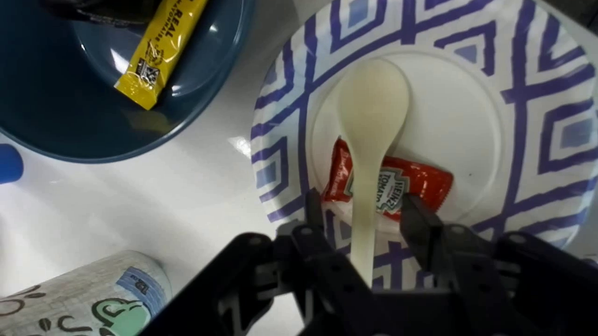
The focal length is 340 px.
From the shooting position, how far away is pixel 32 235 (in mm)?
267

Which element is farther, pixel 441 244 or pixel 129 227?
pixel 129 227

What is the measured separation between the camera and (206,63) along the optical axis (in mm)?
203

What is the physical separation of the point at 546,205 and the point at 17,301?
244 millimetres

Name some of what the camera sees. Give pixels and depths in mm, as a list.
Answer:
- pale spoon [373, 108]: 171 mm
- red ketchup packet [420, 181]: 177 mm
- blue-and-white patterned dish [556, 186]: 140 mm

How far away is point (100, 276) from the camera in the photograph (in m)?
0.202

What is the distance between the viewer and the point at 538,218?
0.144 metres

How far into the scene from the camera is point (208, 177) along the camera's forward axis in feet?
0.717

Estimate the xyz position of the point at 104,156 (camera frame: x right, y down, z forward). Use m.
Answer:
(-0.085, -0.006, 0.148)

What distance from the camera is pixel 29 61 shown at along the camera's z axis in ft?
0.630

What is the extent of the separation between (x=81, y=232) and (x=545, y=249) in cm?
28.1

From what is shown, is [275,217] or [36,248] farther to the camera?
[36,248]

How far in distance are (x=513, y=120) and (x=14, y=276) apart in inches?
14.57

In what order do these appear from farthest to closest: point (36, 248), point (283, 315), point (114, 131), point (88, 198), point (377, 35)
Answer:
point (36, 248), point (88, 198), point (283, 315), point (114, 131), point (377, 35)

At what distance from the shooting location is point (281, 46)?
0.629 ft

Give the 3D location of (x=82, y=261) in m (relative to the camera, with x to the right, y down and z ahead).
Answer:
(-0.165, 0.068, 0.258)

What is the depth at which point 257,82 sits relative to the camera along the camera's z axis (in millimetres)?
199

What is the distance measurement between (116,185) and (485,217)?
229 mm
